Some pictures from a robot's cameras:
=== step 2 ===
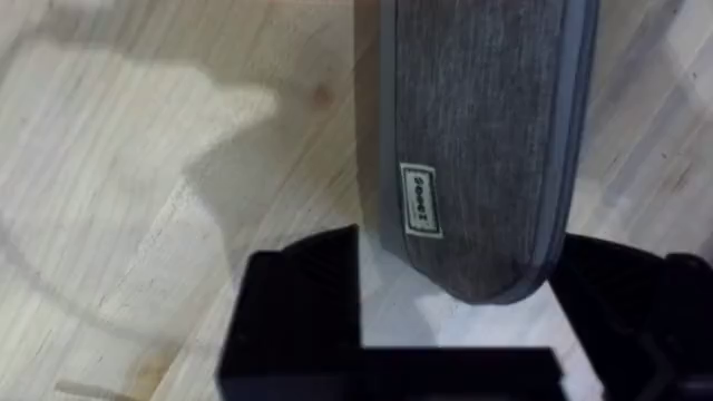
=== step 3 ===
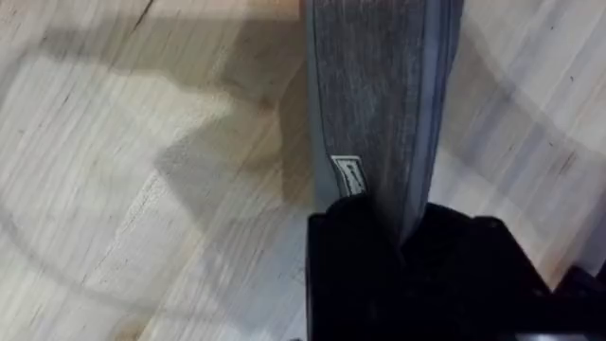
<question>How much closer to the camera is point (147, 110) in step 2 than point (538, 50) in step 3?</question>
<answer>0.079 m</answer>
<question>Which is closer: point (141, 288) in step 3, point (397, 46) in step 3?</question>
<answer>Point (397, 46) in step 3</answer>
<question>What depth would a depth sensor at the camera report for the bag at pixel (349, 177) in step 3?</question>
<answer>0.186 m</answer>
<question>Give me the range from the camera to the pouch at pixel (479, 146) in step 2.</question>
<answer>0.171 m</answer>
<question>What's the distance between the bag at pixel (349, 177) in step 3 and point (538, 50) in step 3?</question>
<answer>0.208 m</answer>
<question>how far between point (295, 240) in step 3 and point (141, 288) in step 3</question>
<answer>0.105 m</answer>
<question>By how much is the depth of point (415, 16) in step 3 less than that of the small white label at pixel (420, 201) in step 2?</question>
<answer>0.044 m</answer>
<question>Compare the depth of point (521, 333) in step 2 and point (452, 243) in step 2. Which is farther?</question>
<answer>Point (521, 333) in step 2</answer>
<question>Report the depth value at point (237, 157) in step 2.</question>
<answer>0.209 m</answer>
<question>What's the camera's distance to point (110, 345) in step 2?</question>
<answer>0.214 m</answer>
